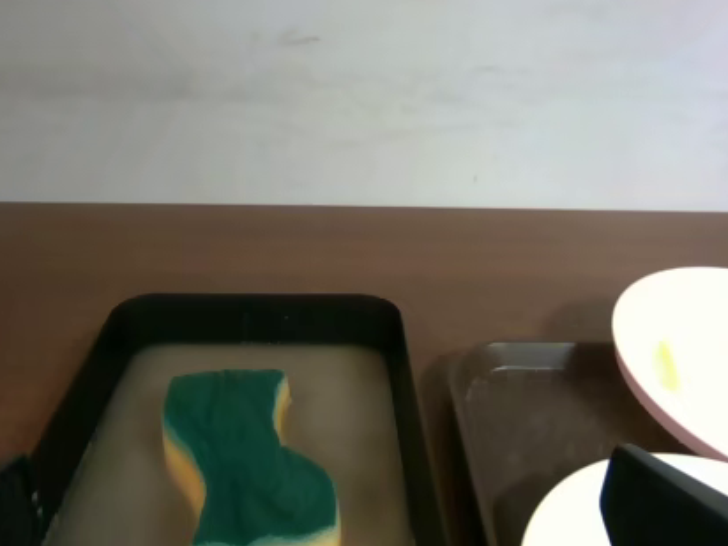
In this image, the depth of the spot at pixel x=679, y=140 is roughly 60.9 cm.
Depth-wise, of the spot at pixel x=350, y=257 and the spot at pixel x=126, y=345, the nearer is the spot at pixel x=126, y=345.
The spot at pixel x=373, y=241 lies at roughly 55.6 cm from the camera.
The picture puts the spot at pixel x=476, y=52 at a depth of 55.6 cm.
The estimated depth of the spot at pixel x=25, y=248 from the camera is 51.5 cm.
